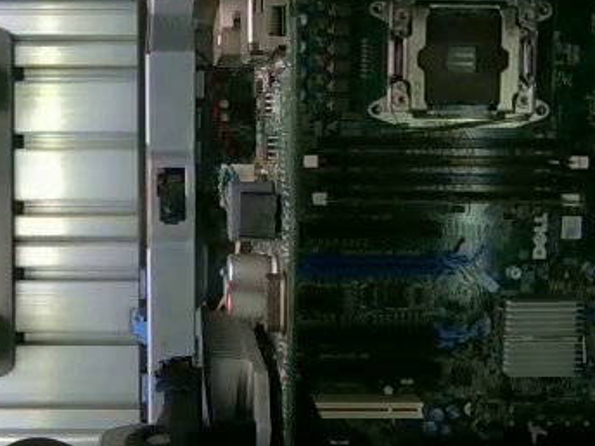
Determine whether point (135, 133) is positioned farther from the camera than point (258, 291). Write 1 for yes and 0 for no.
1
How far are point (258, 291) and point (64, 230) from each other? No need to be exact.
about 0.28 m
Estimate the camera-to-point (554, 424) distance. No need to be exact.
about 0.43 m
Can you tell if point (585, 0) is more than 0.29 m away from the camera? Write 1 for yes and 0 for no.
1
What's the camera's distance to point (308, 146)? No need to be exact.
about 0.39 m
